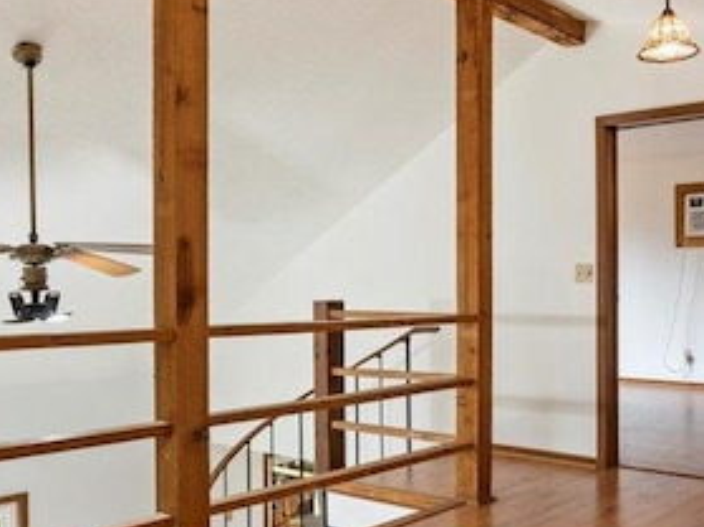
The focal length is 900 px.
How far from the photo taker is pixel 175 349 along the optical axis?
2858mm

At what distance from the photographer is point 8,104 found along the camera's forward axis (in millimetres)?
4171

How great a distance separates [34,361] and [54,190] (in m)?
2.37

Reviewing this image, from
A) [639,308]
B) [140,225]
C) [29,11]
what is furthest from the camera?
[639,308]

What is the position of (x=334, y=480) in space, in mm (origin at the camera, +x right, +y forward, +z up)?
(-67, 3579, -861)

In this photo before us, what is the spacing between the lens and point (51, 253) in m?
4.10

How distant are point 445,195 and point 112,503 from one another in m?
4.00

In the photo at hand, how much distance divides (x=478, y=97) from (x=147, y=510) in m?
5.38

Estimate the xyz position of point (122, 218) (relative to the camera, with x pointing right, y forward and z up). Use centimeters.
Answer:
(-138, 550, 28)

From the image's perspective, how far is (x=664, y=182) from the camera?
8399mm

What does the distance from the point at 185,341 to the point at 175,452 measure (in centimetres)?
35

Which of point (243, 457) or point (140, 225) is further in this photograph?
point (243, 457)

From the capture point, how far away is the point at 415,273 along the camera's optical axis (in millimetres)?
6006

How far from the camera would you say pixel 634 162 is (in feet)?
28.0

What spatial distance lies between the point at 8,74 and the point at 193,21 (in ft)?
4.81

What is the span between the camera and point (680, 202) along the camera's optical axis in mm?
8285

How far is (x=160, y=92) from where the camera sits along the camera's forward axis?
9.44 feet

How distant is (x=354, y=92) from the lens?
5.02 m

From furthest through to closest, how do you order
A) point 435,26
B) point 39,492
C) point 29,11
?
point 39,492, point 435,26, point 29,11

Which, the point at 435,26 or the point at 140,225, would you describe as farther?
the point at 140,225

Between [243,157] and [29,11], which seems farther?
[243,157]

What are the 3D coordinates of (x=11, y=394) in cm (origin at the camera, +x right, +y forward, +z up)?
(-251, 678, -97)

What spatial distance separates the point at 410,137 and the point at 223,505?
3.23 m
